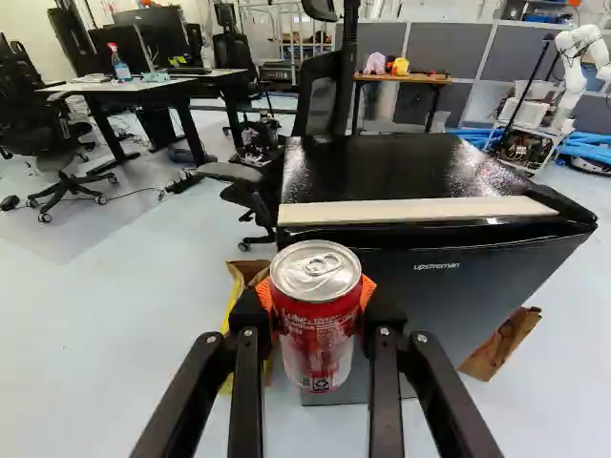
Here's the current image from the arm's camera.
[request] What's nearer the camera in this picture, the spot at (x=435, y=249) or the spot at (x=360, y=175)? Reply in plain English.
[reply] The closer one is the spot at (x=435, y=249).
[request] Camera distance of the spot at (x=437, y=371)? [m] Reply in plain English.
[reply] About 0.104 m from the camera.
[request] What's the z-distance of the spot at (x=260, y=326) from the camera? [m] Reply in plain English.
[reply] I'd estimate 0.131 m.
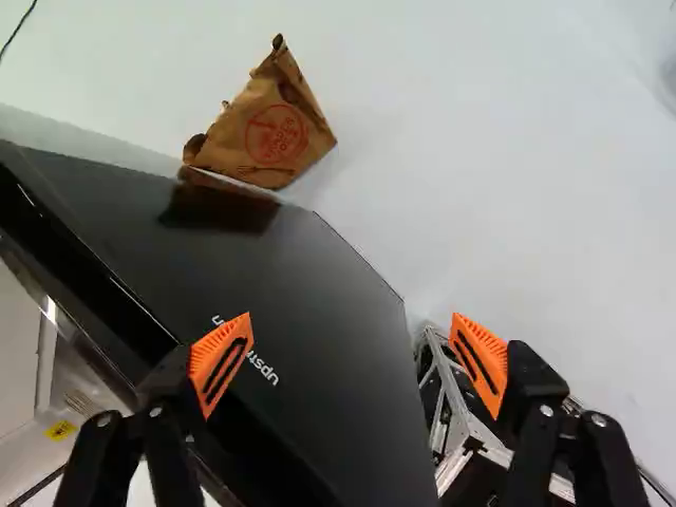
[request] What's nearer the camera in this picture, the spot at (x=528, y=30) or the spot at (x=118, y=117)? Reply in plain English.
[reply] The closer one is the spot at (x=528, y=30).
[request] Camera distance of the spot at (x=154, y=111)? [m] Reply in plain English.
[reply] About 1.003 m from the camera.
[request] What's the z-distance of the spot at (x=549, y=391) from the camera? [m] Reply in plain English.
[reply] I'd estimate 0.114 m.
